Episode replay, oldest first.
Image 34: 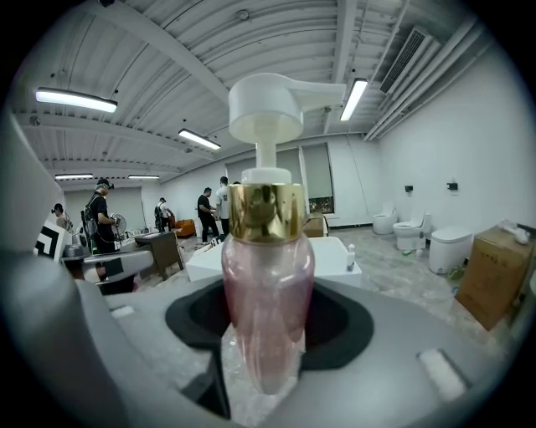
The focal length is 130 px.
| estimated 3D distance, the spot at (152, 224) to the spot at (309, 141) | 25 feet |
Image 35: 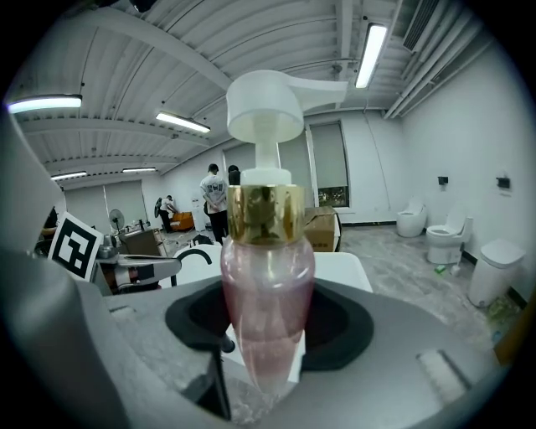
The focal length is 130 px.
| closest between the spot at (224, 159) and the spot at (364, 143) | The spot at (364, 143) |
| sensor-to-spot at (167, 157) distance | 12 feet |
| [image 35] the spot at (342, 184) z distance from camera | 9 feet |
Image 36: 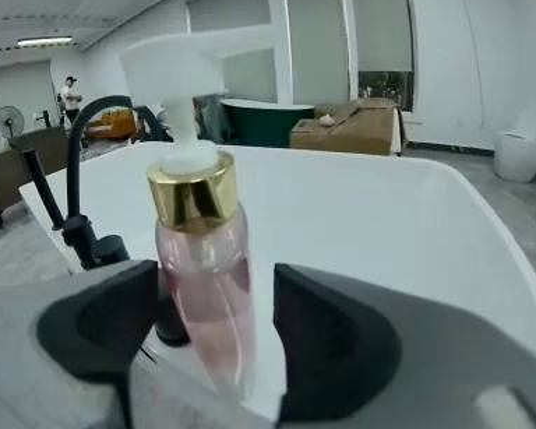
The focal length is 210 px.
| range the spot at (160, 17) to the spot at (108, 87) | 9 feet |
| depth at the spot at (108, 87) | 12 feet |
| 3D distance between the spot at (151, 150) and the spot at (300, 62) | 9 feet |
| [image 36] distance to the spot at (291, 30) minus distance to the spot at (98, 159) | 5 feet |
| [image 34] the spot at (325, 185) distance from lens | 12 feet |
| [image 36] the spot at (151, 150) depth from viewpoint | 3 feet |
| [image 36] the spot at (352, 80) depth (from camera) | 8 feet |
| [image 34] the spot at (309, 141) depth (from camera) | 12 feet |
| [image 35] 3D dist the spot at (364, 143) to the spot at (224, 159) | 13 feet |
